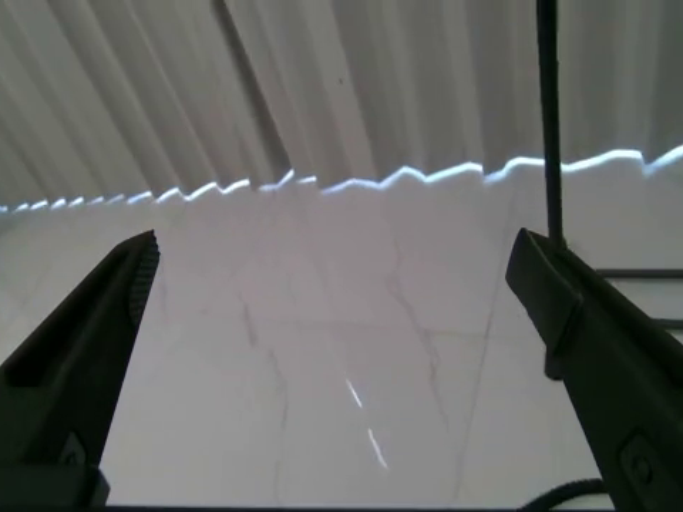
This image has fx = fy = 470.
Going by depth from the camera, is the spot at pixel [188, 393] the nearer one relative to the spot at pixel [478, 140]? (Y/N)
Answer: Y.
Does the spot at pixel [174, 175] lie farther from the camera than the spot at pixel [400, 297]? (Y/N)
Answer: Y.
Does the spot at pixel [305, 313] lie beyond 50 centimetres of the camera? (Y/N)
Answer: Y.
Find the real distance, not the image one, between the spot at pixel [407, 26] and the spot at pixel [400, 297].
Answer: About 76 centimetres.
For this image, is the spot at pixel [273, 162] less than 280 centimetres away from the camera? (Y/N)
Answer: Y.
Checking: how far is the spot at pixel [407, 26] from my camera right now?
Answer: About 130 centimetres.
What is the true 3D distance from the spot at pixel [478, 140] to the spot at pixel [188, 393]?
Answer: About 110 centimetres.
